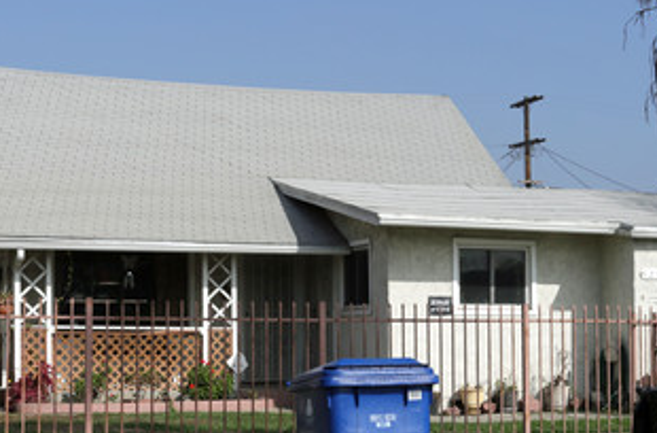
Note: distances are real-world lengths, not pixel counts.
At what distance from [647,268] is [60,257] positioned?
8391 mm

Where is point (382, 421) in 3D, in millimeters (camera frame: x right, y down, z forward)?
(329, 1247, 7896)

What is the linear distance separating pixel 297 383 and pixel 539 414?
829cm

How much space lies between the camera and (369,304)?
1799 cm

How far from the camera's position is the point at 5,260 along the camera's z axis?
62.7ft

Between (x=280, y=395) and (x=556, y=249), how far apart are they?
14.6ft

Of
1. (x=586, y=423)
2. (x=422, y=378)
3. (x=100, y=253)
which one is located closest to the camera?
(x=422, y=378)

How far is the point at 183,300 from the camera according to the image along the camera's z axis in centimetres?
1966

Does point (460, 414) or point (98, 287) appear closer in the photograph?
point (460, 414)

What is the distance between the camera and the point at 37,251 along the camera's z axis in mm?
18523

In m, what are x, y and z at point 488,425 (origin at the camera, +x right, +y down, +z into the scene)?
(1.65, 2.15, 13.28)

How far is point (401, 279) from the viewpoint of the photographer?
56.7 feet

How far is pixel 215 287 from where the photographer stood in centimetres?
1949

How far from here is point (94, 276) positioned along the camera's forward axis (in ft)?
64.0

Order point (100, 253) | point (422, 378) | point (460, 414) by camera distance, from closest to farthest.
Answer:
point (422, 378)
point (460, 414)
point (100, 253)

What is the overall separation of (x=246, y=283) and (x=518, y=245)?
4.56 metres

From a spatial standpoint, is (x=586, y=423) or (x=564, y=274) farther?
(x=564, y=274)

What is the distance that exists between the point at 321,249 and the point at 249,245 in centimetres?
105

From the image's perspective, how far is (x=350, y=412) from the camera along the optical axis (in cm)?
785

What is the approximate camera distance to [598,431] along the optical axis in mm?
13744

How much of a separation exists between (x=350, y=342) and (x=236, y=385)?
1670mm

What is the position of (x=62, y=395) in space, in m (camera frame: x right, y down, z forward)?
(-3.50, 2.37, 17.34)

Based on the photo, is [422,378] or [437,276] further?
[437,276]
